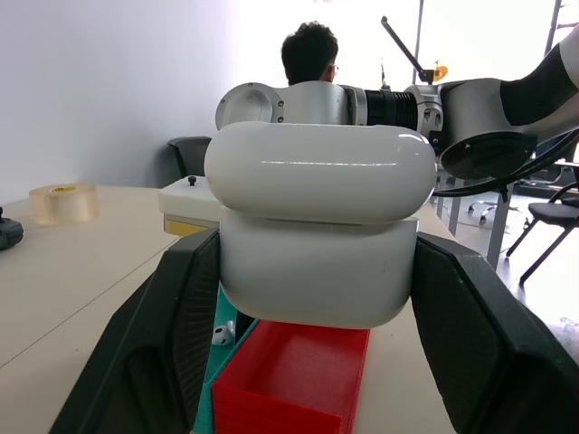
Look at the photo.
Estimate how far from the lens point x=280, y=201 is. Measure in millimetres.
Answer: 83 mm
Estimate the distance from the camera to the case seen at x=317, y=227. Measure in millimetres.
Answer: 88 mm
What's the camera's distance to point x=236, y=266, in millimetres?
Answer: 92 mm
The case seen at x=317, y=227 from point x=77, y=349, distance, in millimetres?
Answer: 335 mm
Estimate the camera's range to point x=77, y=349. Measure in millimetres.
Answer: 328 mm
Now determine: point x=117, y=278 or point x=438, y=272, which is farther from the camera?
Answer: point x=117, y=278
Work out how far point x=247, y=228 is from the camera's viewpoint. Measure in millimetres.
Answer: 91 mm
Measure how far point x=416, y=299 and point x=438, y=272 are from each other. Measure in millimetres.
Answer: 14 mm
